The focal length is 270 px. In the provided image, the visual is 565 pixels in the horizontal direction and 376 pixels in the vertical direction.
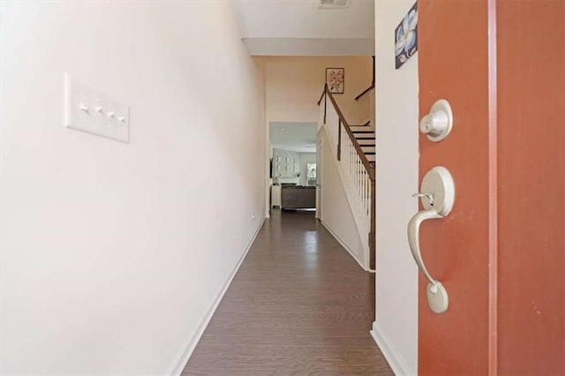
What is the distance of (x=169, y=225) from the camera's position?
4.18 ft

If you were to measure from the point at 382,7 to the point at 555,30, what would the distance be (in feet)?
5.06

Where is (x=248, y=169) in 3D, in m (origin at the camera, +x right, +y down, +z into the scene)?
(-0.51, -0.27, 4.02)

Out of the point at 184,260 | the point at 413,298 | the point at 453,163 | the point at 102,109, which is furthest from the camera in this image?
the point at 184,260

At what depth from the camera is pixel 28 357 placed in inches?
23.9

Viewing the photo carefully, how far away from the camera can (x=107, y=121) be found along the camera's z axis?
2.74ft

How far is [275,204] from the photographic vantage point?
1094cm

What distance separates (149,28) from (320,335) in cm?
187

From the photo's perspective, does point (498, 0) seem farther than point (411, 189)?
No

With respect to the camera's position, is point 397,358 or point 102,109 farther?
point 397,358

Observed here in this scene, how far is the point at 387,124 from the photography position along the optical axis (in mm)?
1518

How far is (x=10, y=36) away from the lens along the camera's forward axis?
0.56 meters

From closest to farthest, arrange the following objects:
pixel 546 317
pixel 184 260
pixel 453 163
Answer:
pixel 546 317, pixel 453 163, pixel 184 260

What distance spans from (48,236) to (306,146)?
1131 cm

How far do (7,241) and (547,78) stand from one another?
98cm

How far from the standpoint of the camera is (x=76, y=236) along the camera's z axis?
0.73 meters

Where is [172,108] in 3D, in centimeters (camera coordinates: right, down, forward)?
(-55, -40, 132)

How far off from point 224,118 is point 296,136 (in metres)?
7.08

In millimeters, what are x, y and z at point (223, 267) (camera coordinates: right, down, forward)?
(-509, 692, 2299)

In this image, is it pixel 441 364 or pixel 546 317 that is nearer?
pixel 546 317

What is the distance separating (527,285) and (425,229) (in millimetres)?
176

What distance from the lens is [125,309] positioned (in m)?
0.94

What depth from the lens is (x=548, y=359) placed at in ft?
1.09
